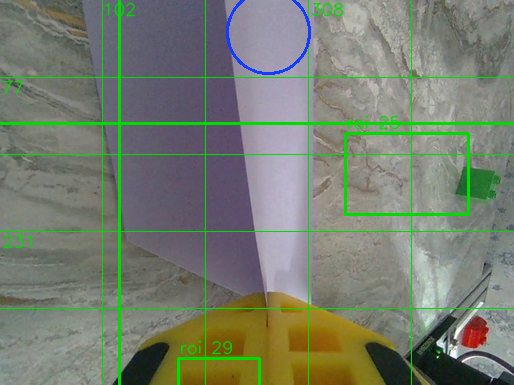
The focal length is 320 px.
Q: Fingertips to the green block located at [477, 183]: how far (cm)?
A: 32.8 cm.
